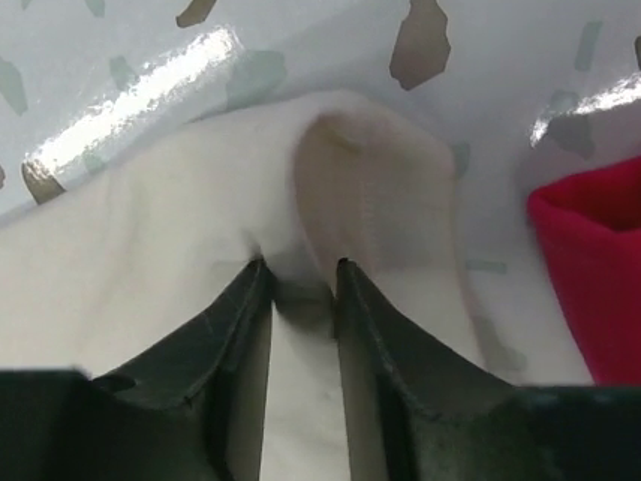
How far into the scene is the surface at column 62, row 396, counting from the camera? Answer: Roughly 3.4 cm.
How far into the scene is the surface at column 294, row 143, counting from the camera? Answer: Roughly 14.2 cm.
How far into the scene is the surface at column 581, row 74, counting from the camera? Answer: Roughly 12.6 cm.
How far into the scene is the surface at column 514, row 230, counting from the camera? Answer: Roughly 14.5 cm.
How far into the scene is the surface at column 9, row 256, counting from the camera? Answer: Roughly 18.4 cm.
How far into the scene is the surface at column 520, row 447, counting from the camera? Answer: Roughly 3.5 cm.
